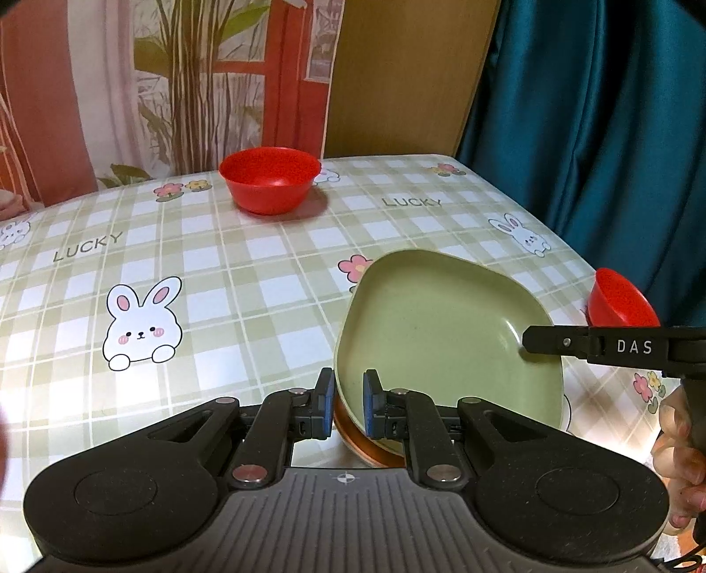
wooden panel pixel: <397, 75>
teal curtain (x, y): <595, 132>
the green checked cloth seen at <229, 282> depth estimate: 278 millimeters.
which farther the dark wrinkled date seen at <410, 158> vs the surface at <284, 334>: Not found.
